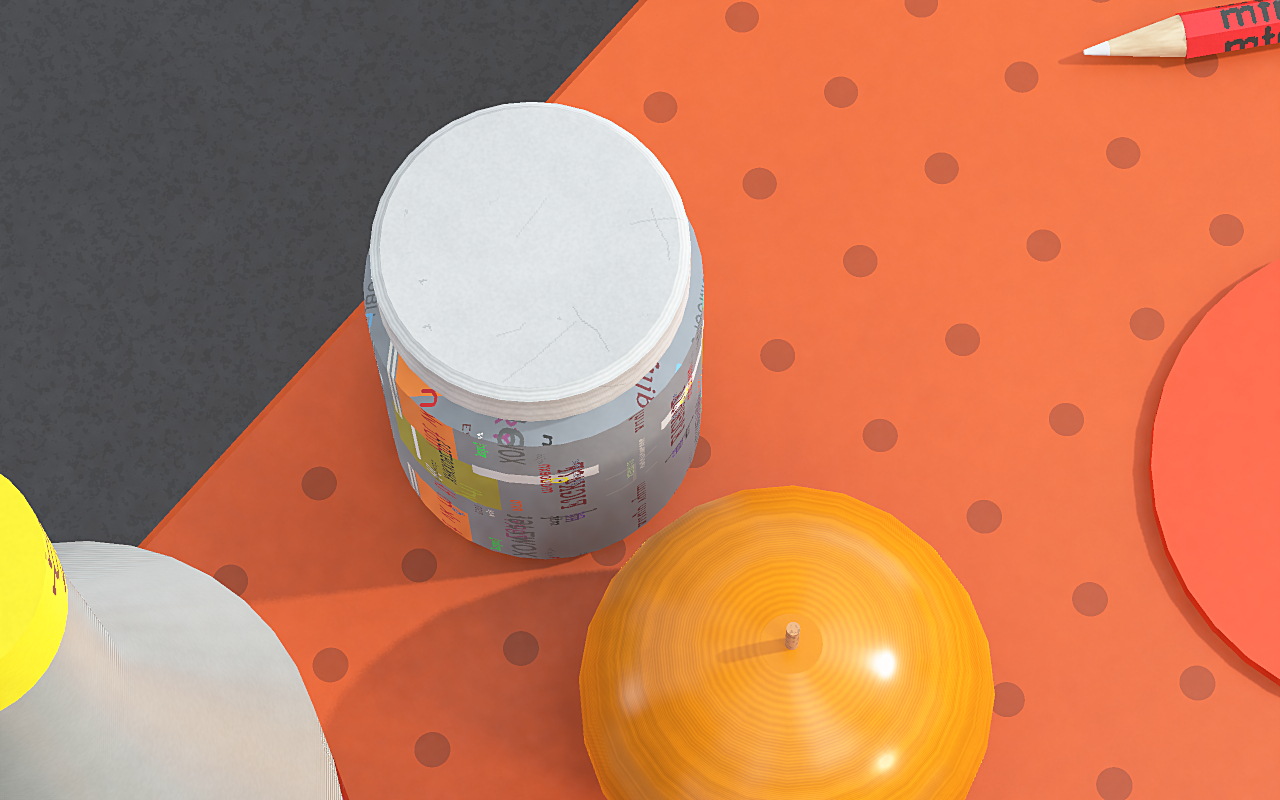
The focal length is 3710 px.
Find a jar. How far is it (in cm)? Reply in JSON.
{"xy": [538, 328], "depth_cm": 66.7}
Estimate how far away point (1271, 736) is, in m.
0.743
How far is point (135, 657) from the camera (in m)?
0.509
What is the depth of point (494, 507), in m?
0.721
